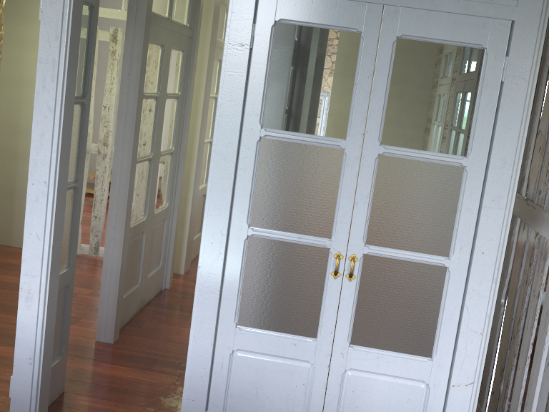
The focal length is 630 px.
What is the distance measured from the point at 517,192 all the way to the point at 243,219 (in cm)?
169

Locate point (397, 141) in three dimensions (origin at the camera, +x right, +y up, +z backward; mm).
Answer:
(513, 269, -2606)

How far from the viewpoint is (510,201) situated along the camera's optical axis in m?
2.59

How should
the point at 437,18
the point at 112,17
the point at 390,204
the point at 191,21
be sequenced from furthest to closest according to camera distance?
the point at 112,17 → the point at 191,21 → the point at 390,204 → the point at 437,18

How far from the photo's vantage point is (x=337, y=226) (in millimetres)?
2686

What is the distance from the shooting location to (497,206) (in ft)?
8.42

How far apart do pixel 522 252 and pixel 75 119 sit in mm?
2369

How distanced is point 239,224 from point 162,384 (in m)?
1.50

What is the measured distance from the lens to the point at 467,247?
2625 mm

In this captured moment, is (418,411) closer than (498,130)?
No

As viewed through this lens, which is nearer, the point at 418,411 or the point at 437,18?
the point at 437,18

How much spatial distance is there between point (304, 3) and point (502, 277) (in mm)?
1994

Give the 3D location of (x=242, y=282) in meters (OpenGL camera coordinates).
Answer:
(-0.14, -0.33, -2.80)

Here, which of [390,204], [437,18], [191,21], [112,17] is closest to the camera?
[437,18]

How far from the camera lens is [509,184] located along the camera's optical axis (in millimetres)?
2547

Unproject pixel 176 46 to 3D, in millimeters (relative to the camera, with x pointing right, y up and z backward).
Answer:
(-723, 1186, -4677)

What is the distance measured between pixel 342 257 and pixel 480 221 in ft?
1.93

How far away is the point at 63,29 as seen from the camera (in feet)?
8.90

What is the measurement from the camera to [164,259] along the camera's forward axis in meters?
5.28

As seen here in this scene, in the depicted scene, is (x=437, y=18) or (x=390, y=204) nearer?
(x=437, y=18)

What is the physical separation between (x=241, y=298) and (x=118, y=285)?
1600 mm

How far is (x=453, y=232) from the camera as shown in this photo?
264 cm

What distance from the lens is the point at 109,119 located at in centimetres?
572
